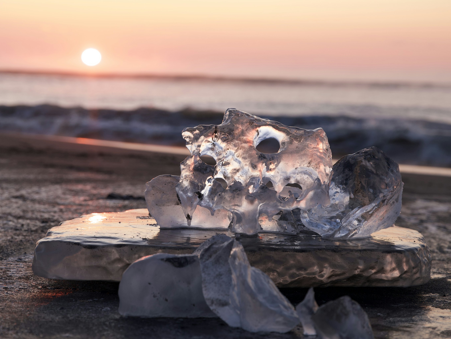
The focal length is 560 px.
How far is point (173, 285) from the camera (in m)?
2.072
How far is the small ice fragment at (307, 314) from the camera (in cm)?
190.7
